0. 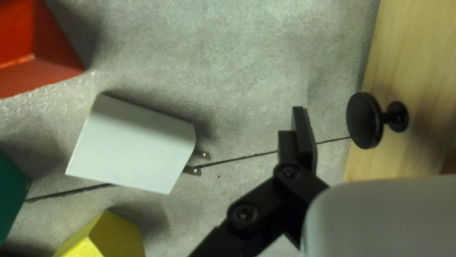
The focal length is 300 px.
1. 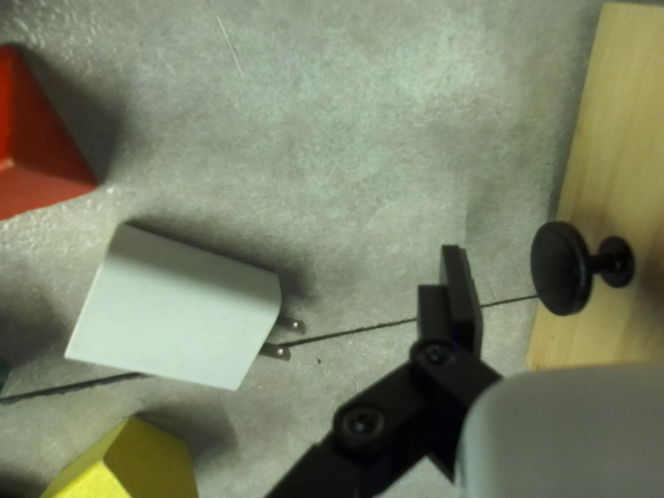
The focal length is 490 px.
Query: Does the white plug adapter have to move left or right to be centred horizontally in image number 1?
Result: Right
